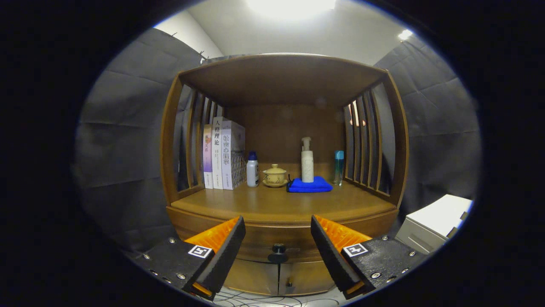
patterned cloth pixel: no patterned cloth in this image
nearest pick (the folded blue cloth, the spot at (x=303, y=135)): the folded blue cloth
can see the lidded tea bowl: true
